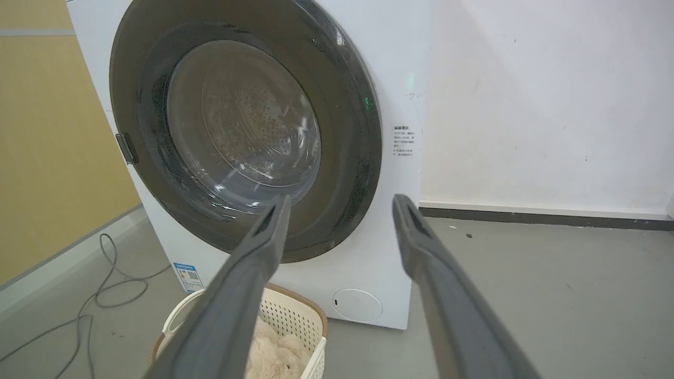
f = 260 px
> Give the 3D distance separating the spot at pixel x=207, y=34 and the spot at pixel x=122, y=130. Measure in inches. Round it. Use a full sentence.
The real-world distance between the spot at pixel x=207, y=34 and the spot at pixel x=122, y=130 is approximately 10 inches.
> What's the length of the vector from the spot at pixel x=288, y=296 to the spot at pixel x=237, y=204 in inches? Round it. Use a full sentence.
The estimated distance from the spot at pixel x=237, y=204 to the spot at pixel x=288, y=296 is 9 inches.
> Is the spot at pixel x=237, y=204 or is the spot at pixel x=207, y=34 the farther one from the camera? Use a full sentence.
Looking at the spot at pixel x=237, y=204 and the spot at pixel x=207, y=34, the one further back is the spot at pixel x=237, y=204.
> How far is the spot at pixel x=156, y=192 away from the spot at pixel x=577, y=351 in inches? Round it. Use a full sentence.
The real-world distance between the spot at pixel x=156, y=192 and the spot at pixel x=577, y=351 is approximately 37 inches.
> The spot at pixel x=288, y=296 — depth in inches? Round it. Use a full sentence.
The range from the camera to the spot at pixel x=288, y=296 is 21 inches.
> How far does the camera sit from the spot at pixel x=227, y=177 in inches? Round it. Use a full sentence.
The z-distance from the camera to the spot at pixel x=227, y=177 is 21 inches.
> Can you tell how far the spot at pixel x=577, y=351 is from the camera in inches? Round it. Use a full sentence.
The spot at pixel x=577, y=351 has a depth from the camera of 21 inches.
